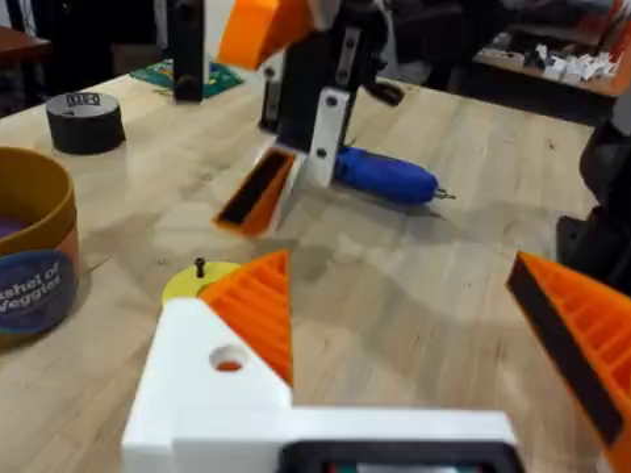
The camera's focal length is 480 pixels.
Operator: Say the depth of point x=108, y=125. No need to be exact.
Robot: The camera is 58 cm from point x=108, y=125.
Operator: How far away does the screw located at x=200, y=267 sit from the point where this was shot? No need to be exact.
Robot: It's roughly 39 cm from the lens.
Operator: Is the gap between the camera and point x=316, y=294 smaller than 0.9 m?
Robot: Yes.
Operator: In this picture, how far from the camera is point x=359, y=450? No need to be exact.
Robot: About 10 cm.
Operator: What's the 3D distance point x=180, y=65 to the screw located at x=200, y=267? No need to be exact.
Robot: Roughly 18 cm in a straight line.
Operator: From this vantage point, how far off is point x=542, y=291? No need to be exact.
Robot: Approximately 18 cm.
